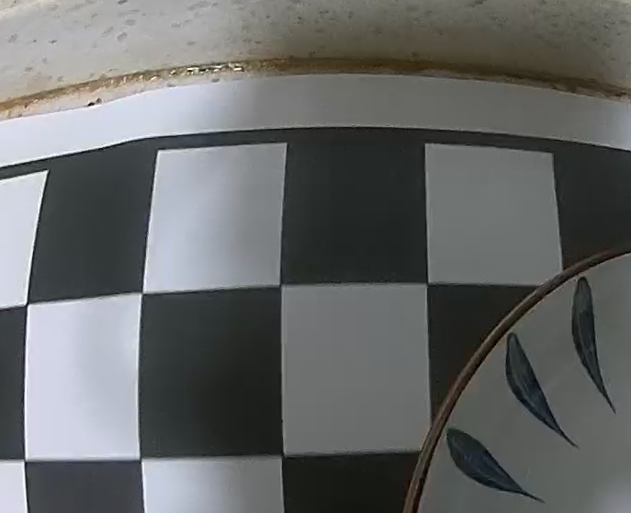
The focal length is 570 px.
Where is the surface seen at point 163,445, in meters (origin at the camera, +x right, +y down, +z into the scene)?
(-0.043, 0.048, 0.143)

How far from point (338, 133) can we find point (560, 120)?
0.236ft

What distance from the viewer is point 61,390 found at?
15.0cm

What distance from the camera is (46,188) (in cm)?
16.9

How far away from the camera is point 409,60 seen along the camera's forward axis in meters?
0.18

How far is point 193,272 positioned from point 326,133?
0.06 metres

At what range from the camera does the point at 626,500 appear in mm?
125

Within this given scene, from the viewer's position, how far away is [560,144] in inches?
6.61

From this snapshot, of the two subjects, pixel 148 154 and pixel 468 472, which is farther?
pixel 148 154

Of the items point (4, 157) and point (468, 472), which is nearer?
point (468, 472)

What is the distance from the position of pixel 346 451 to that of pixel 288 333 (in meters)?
0.04

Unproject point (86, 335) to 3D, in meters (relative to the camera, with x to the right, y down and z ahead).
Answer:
(-0.067, 0.019, 0.154)

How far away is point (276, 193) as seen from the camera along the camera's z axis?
0.16 meters

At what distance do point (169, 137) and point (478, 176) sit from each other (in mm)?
95

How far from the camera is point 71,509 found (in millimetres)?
139

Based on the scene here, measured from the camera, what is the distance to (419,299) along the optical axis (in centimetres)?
15.3
